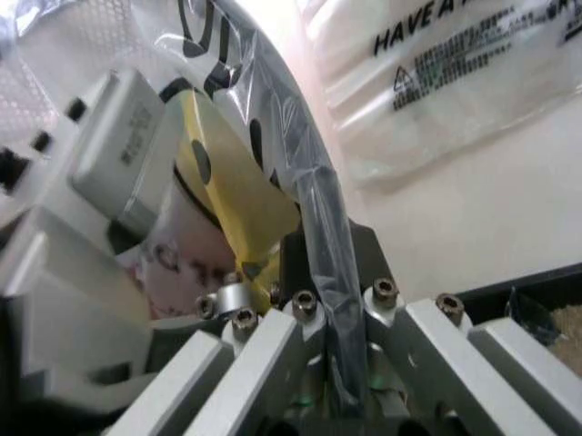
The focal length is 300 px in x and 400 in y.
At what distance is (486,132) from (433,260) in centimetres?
14.5

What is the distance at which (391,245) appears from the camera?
0.413 metres

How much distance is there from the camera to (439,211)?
37.8cm

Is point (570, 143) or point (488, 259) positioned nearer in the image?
point (570, 143)

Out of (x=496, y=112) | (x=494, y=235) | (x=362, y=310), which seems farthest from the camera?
(x=494, y=235)

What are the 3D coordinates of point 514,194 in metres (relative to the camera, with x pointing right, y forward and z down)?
(0.271, 0.350, -0.023)

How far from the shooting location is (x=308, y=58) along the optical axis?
0.333 metres

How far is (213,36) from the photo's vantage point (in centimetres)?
11.0

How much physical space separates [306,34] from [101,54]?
234 millimetres

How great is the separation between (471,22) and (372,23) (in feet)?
0.309

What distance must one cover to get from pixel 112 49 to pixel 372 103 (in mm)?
266

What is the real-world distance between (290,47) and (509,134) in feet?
0.839

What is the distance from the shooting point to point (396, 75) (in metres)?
0.312

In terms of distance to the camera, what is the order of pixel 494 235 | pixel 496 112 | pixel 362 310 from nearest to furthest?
pixel 362 310
pixel 496 112
pixel 494 235

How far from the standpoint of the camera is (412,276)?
1.404 feet

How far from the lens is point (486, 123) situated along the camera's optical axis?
1.047 feet

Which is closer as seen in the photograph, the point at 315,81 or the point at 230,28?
the point at 230,28

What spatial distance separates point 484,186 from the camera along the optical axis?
353 millimetres

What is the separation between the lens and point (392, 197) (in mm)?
383

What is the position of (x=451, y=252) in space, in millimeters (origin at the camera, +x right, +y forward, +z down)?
(222, 399, 33)

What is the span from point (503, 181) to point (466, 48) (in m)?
0.133

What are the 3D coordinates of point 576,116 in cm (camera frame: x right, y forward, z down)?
(30.1, 30.5, -8.2)
